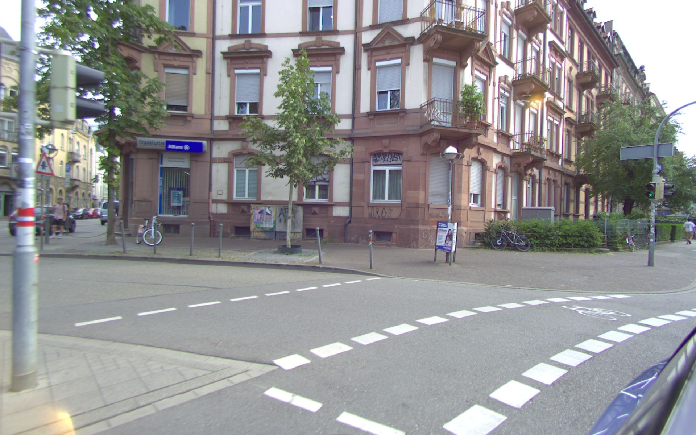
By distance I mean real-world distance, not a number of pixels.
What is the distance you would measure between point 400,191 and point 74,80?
13.2 meters

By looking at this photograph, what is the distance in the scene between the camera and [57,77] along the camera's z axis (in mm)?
3039

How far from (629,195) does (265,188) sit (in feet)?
69.2

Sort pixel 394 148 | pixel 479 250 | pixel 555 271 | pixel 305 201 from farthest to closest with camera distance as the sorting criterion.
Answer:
pixel 305 201 → pixel 394 148 → pixel 479 250 → pixel 555 271

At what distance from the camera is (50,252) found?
1066 centimetres

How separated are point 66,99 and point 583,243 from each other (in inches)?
731

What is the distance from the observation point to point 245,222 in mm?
16262

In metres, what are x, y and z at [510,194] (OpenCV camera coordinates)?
(8.61, -0.95, 18.55)

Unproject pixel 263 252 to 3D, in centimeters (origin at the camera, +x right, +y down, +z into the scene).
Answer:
(-266, 124, 1196)

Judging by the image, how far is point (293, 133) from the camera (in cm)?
1118

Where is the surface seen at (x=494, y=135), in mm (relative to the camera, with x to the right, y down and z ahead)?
(7150, -3525, 16966)

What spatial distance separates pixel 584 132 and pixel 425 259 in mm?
24101

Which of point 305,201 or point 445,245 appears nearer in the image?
point 445,245

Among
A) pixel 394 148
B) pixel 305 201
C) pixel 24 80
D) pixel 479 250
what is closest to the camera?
pixel 24 80

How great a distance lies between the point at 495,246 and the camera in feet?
49.6

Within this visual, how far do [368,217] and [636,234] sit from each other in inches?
547

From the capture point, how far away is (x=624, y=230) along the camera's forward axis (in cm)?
1745

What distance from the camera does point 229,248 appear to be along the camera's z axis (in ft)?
40.9

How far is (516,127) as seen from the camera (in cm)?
1902

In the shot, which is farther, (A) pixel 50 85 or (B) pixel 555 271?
(B) pixel 555 271

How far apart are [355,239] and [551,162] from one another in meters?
14.5

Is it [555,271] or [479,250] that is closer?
[555,271]

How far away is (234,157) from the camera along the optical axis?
1666 cm
